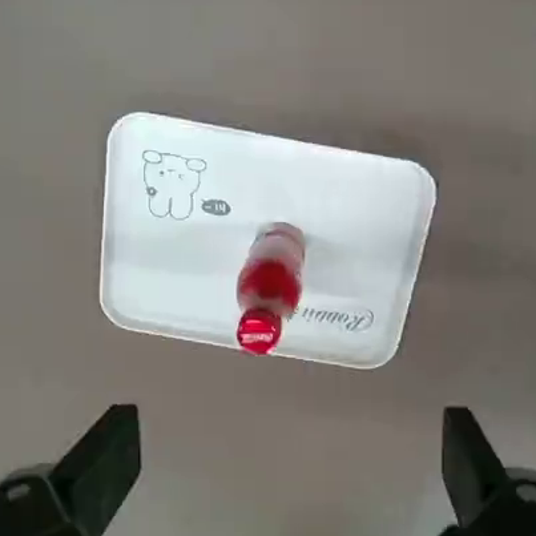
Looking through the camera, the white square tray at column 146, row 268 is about 51.9 centimeters away.
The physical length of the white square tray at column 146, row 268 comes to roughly 31.4 centimeters.
